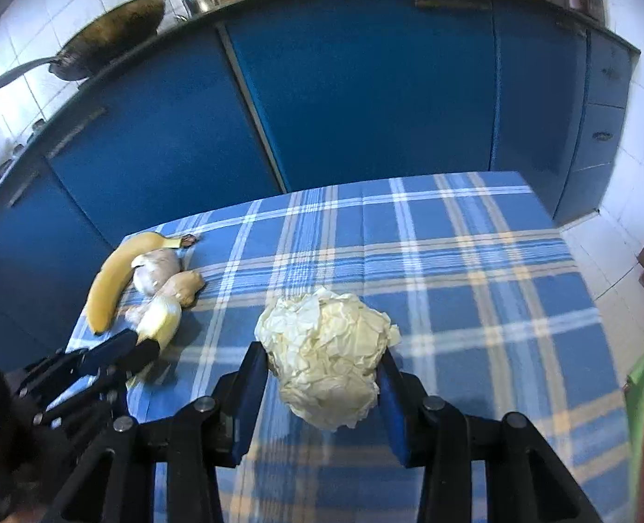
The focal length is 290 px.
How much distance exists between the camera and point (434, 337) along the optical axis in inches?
6.50

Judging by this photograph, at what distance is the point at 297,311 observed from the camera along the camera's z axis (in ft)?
0.344

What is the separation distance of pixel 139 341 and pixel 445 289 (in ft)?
0.739

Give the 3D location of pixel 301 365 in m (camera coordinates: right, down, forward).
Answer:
(-0.007, 0.035, 0.091)

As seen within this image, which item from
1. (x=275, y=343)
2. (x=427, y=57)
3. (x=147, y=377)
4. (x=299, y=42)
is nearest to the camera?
(x=275, y=343)

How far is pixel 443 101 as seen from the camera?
1.401ft

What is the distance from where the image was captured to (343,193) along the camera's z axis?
0.287 metres

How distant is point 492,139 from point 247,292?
1.934 ft

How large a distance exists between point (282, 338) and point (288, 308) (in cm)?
1.3

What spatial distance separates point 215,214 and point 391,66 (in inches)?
13.98

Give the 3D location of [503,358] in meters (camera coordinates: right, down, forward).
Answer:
(0.112, 0.058, 0.142)

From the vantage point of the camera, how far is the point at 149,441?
58mm

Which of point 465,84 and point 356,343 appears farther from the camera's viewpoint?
point 465,84

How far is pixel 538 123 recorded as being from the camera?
18.75 inches

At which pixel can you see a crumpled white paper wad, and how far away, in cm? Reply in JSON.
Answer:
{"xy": [326, 341], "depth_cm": 9.3}

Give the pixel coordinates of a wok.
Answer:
(108, 39)

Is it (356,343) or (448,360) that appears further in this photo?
(448,360)

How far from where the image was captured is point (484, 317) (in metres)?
0.164

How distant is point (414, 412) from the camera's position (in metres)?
0.070
